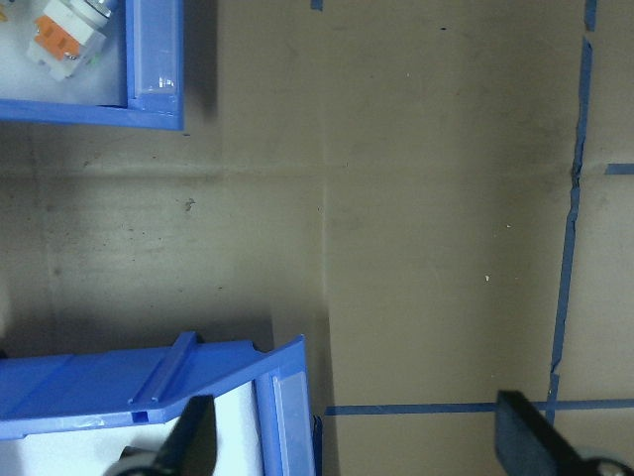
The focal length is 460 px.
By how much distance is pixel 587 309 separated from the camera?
0.447 metres

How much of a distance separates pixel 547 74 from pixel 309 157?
0.221m

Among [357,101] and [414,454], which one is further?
[414,454]

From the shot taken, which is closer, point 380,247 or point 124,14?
point 124,14

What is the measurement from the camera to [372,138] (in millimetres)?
408

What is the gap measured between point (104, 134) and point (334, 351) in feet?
0.947

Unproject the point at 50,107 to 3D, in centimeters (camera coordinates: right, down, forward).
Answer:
(-17.3, -8.3, 29.1)

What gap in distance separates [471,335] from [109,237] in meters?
0.354

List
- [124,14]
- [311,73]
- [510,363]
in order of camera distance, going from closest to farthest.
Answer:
[124,14] < [311,73] < [510,363]

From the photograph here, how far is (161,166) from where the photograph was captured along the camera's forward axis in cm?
40.6

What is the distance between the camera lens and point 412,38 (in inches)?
15.45

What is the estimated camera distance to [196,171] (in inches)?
16.07

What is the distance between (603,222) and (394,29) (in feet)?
0.865

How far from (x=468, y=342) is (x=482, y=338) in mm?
15

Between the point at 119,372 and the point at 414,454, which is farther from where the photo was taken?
the point at 414,454

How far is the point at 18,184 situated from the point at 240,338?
0.793ft

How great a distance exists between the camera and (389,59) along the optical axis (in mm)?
395

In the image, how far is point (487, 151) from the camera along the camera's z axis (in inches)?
16.28

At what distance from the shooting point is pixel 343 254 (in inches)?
16.83

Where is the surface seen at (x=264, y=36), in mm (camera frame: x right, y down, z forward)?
(-48, -170, 388)

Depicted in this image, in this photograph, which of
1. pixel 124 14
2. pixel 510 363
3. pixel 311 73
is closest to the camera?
pixel 124 14

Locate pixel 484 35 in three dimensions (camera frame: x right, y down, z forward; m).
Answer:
(0.141, -0.174, 0.394)

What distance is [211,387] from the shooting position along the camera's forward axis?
1.067 ft
